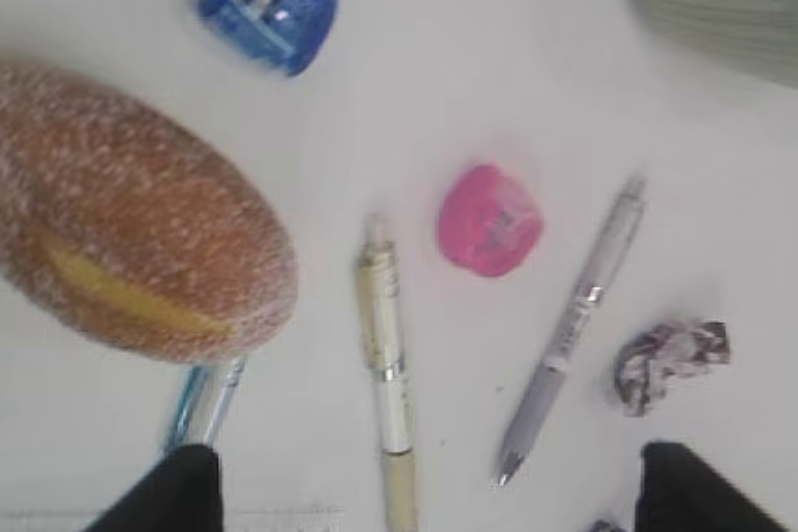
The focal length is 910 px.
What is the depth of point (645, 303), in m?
0.42
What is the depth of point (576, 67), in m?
0.37
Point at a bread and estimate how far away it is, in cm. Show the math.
Position in the image: (106, 210)
Endpoints: (36, 302), (165, 117)
Apparent size = √((165 − 36)² + (302 − 117)²) = 226 px
Real size ≈ 5.6 cm
Distance = focal length × real size ÷ apparent size = 910 × 5.6 ÷ 226 = 22.5 cm
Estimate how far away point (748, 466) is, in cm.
49.6
